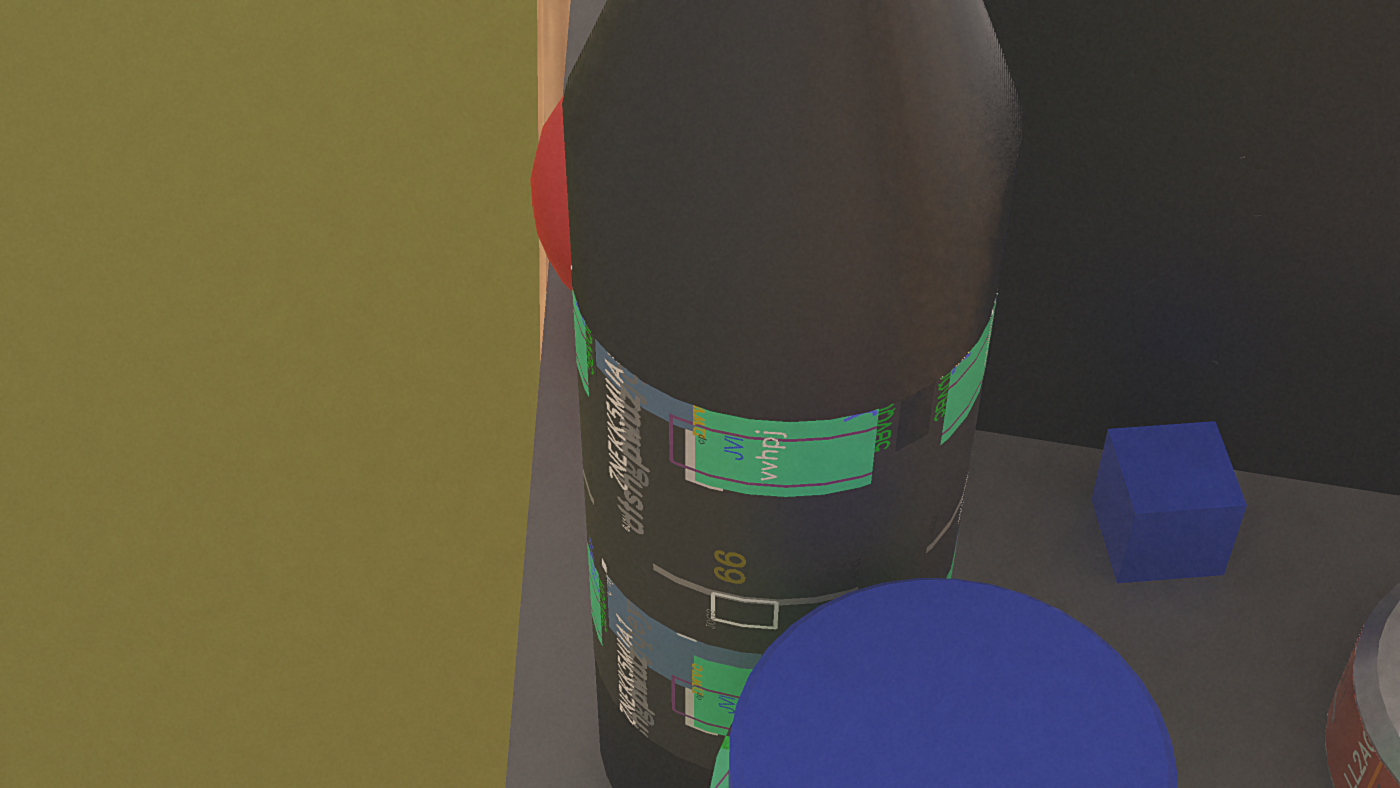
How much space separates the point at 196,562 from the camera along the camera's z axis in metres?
1.47

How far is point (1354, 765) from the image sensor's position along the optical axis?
43.3 centimetres

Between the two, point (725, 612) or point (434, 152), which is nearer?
point (725, 612)

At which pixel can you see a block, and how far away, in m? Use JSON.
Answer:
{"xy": [1167, 502], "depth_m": 0.472}

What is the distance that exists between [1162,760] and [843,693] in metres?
0.05

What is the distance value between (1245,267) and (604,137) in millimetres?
215

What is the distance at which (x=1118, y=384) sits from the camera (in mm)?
501

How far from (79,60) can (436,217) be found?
427mm

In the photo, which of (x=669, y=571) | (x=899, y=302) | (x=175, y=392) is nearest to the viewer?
(x=899, y=302)

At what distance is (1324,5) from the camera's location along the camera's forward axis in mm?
410

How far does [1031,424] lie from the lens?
1.702 ft

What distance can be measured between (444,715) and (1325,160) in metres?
1.03

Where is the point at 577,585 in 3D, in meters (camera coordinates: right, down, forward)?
(-0.031, 0.048, 0.489)

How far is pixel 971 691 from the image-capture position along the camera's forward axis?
337 millimetres

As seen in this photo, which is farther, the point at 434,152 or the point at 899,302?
the point at 434,152

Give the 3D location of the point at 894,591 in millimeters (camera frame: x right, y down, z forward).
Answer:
(35, 35, 351)

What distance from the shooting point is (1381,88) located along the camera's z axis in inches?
16.59

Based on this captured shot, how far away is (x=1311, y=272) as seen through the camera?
46.2cm
